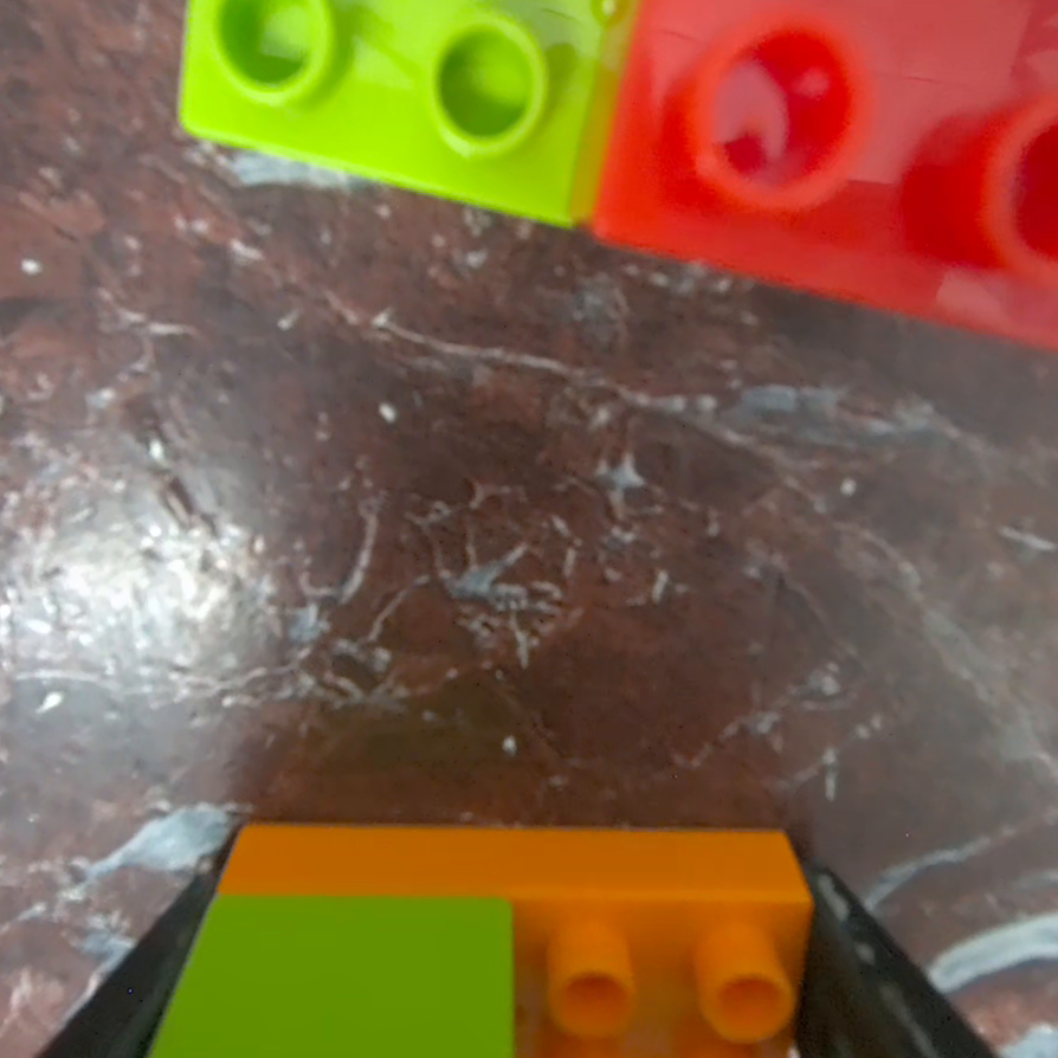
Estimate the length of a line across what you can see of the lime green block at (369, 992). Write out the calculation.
True size ≈ 3.1 cm
Edge pixels: (175, 990), (513, 995)
Apparent size = √((513 - 175)² + (995 - 990)²) = 338 px
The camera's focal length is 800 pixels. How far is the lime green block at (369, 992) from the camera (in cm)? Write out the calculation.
Distance from the camera = focal length · true size / apparent size = 800 · 3.1 / 338 = 7.3 cm
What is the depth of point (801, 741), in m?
0.091
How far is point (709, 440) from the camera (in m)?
0.081
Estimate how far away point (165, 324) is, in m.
0.078
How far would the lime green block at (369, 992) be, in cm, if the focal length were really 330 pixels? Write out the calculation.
Distance from the camera = focal length · true size / apparent size = 330 · 3.1 / 338 = 3.0 cm
